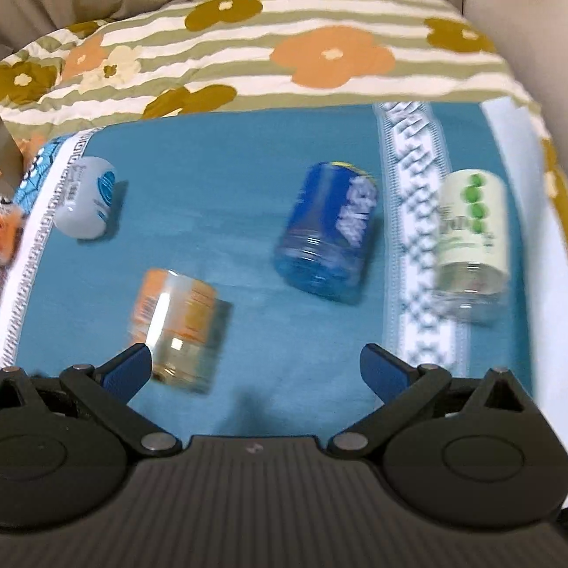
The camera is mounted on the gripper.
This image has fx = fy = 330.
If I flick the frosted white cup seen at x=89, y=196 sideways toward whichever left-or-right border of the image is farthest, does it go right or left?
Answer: right
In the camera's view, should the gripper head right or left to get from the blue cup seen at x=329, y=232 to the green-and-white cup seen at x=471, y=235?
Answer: right
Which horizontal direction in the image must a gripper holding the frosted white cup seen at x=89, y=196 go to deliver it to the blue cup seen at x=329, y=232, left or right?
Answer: right
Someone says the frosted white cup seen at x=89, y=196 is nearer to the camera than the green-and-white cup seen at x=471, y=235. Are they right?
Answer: no
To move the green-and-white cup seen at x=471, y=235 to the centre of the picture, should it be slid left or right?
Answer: left
